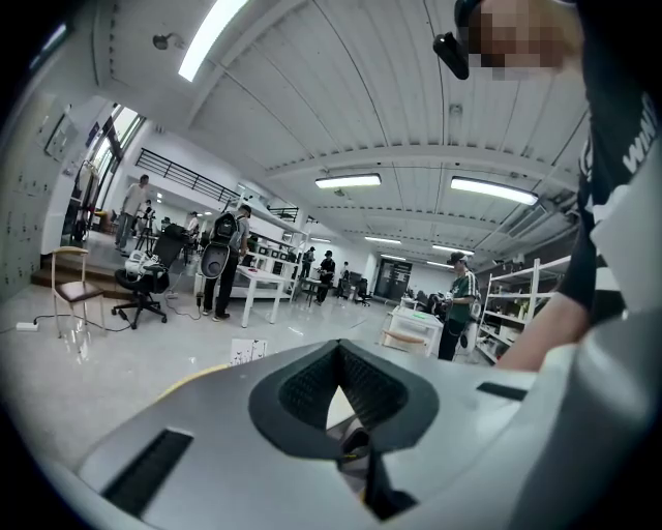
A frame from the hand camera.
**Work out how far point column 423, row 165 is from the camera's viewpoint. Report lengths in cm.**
195

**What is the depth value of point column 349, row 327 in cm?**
312

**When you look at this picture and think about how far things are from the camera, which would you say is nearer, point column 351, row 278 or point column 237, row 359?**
point column 237, row 359

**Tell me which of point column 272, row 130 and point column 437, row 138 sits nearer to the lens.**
point column 437, row 138

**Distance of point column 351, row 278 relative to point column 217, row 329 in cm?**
370

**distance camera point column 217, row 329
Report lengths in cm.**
164

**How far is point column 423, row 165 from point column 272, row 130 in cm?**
243

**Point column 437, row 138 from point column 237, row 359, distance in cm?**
261

